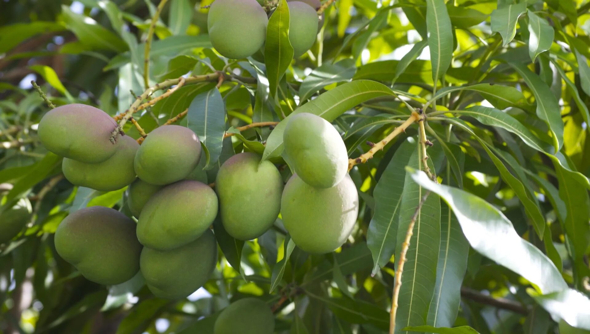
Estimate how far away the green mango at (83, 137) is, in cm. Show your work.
Edge pixels: (38, 125), (117, 125)
Real span ~ 9.1 cm
Span in the image = 117 - 38 = 79 px
Focal length ~ 1450 px
Depth = focal length * real span / span in the image = 1450 * 9.1 / 79 = 167.0 cm
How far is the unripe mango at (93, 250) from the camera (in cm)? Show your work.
Edge pixels: (54, 245), (142, 246)
Real span ~ 10.5 cm
Span in the image = sqrt((142 - 54)**2 + (246 - 245)**2) = 88 px
Depth = focal length * real span / span in the image = 1450 * 10.5 / 88 = 173.0 cm
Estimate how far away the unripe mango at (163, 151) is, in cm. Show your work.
Edge pixels: (135, 155), (200, 155)
Real span ~ 7.6 cm
Span in the image = 200 - 135 = 65 px
Depth = focal length * real span / span in the image = 1450 * 7.6 / 65 = 169.5 cm
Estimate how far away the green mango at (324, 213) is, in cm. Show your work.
Edge pixels: (299, 177), (299, 248)
Real span ~ 8.0 cm
Span in the image = 248 - 177 = 71 px
Depth = focal length * real span / span in the image = 1450 * 8.0 / 71 = 163.4 cm
